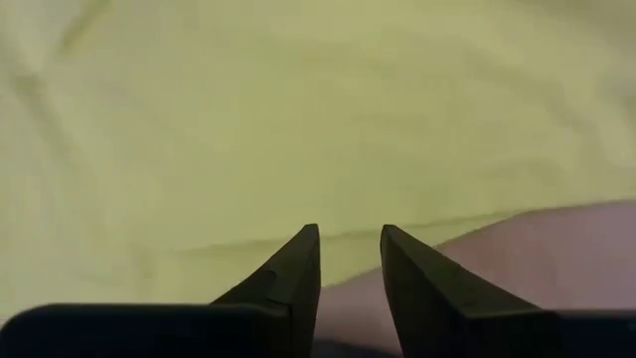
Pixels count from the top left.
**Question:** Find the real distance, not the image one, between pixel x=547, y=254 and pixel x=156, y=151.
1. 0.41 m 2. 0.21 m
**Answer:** 2. 0.21 m

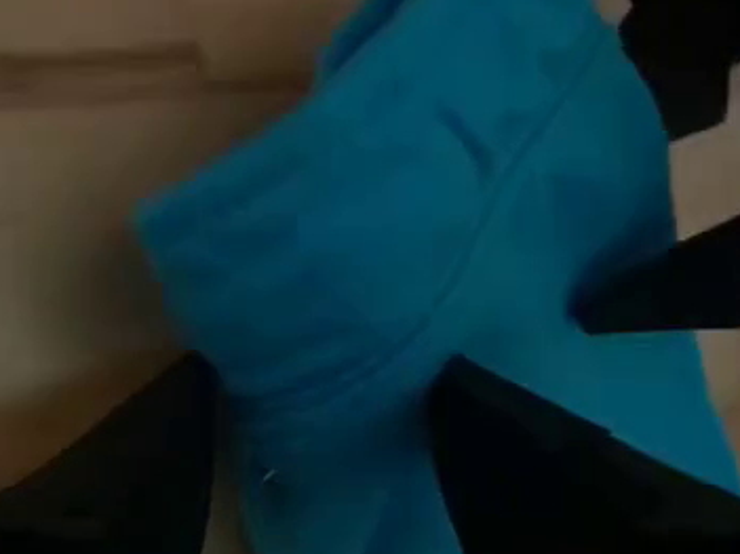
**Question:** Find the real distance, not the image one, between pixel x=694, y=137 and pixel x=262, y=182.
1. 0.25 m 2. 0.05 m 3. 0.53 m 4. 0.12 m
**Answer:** 1. 0.25 m

